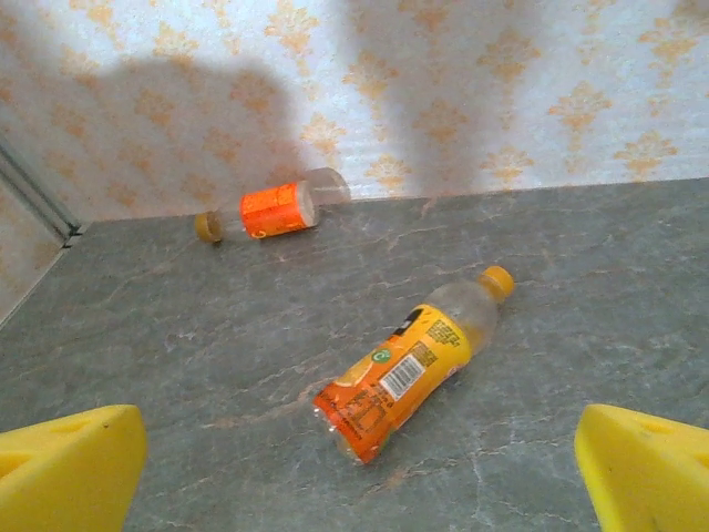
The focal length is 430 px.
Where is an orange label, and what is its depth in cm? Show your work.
Pixel: (269, 211)
Opposite edges: (241, 219), (298, 205)
Size in pixels = sqrt((298 - 241)**2 + (219 - 205)**2) = 59 px
True size ~ 7.5 cm
Depth = focal length * true size / size in pixels = 430 * 7.5 / 59 = 54.7 cm
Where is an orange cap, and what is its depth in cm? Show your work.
Pixel: (495, 276)
Opposite edges: (487, 268), (510, 293)
Size in pixels = sqrt((510 - 487)**2 + (293 - 268)**2) = 34 px
True size ~ 3.0 cm
Depth = focal length * true size / size in pixels = 430 * 3.0 / 34 = 37.9 cm
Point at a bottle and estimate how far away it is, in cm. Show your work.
Pixel: (378, 394)
Opposite edges: (394, 331), (444, 381)
Size in pixels = sqrt((444 - 394)**2 + (381 - 331)**2) = 71 px
True size ~ 5.4 cm
Depth = focal length * true size / size in pixels = 430 * 5.4 / 71 = 32.7 cm
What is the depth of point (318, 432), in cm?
36.8
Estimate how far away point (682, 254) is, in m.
0.411
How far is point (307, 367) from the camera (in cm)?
41.6
